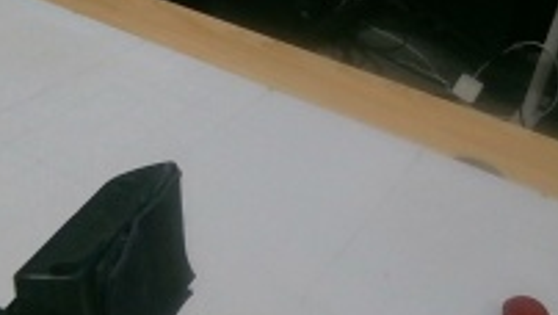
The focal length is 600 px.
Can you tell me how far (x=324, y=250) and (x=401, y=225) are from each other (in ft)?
0.159

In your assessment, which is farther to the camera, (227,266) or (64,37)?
(64,37)

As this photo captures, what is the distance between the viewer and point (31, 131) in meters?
0.386

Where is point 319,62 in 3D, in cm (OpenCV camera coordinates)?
(3.5, -8.0, 51.1)

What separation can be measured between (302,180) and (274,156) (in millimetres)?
29

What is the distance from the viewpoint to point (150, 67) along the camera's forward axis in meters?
0.454

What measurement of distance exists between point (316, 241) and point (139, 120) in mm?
154

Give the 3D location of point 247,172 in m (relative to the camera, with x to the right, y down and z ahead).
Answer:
(-0.018, 0.009, 0.360)

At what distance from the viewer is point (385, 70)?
1.878 metres

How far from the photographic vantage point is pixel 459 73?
1809 millimetres

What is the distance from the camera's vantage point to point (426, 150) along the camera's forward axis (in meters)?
0.385

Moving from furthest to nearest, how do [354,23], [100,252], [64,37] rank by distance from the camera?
[354,23], [64,37], [100,252]

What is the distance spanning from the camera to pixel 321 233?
0.321 m

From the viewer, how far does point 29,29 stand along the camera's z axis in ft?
1.621

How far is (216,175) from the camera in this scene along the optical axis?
1.173 ft

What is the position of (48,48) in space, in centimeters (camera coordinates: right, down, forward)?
(-17.2, -8.2, 47.2)

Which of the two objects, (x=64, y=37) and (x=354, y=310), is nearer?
(x=354, y=310)

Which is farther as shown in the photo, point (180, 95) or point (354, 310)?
point (180, 95)

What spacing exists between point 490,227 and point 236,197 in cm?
14.4

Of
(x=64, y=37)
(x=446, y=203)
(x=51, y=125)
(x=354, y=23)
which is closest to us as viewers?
(x=446, y=203)

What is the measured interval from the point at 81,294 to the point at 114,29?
1.518 ft

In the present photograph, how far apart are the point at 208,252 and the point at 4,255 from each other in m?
0.098

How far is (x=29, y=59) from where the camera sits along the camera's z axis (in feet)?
1.494
